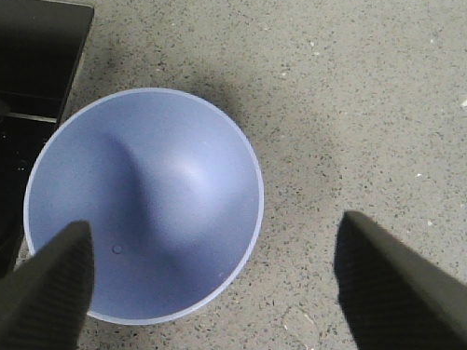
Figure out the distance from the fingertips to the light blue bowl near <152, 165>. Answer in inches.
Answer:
Around 9.5 inches to the light blue bowl near <152, 165>.
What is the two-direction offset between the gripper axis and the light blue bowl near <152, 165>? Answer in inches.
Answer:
Aligning the claw with the light blue bowl near <152, 165> in the end effector's frame takes 1.9 inches left and 3.2 inches down.
